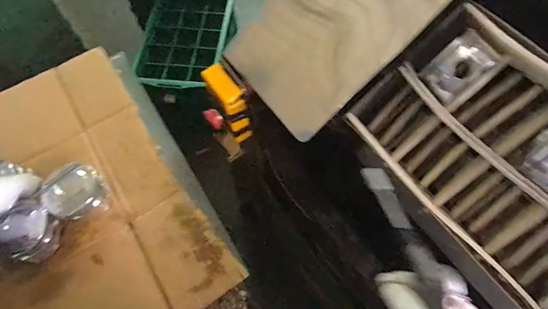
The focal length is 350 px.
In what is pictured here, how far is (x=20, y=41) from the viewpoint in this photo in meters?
1.643

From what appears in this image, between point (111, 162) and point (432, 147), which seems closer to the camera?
point (432, 147)

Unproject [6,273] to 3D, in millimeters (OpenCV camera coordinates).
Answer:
(-425, 188, 553)

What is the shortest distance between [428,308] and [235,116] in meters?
0.390

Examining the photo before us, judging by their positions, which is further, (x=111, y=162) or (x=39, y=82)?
(x=39, y=82)

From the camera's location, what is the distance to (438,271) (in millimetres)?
302

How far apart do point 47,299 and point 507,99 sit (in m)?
0.713

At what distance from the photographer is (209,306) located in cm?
51.1

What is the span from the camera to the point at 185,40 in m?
1.386

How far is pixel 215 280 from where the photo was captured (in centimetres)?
51.5

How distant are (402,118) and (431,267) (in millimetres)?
277

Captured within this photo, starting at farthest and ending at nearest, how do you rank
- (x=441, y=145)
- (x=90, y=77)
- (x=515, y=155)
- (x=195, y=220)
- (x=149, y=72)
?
(x=149, y=72) > (x=90, y=77) > (x=195, y=220) > (x=441, y=145) > (x=515, y=155)

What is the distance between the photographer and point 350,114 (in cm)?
50.2

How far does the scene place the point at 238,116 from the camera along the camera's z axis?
582 mm

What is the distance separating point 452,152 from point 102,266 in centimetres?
55.1

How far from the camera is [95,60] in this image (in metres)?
0.682

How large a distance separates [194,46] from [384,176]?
118.6cm

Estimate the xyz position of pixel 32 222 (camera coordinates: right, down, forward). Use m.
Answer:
(-0.361, 0.101, 0.519)

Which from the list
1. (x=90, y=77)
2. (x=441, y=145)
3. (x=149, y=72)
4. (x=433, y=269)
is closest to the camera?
(x=433, y=269)

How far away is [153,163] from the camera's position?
2.032 ft

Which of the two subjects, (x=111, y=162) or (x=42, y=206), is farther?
(x=111, y=162)

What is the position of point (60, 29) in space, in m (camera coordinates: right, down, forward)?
(-1.065, -0.620, 1.736)

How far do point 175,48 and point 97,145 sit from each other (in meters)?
0.844
